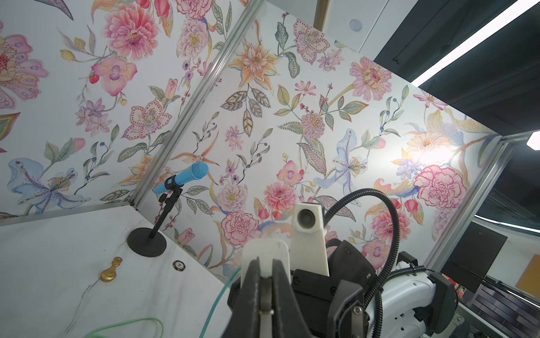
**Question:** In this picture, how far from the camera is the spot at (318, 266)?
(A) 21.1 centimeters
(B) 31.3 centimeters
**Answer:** A

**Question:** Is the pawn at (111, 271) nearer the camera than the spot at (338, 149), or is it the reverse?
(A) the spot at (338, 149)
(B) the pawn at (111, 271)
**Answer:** B

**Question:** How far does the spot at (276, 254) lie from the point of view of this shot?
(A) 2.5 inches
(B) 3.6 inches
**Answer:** B

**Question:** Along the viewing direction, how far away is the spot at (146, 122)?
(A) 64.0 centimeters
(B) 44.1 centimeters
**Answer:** A

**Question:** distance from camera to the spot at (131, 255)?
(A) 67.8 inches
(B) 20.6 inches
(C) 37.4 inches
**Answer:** B

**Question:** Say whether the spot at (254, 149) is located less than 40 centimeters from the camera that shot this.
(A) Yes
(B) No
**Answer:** B

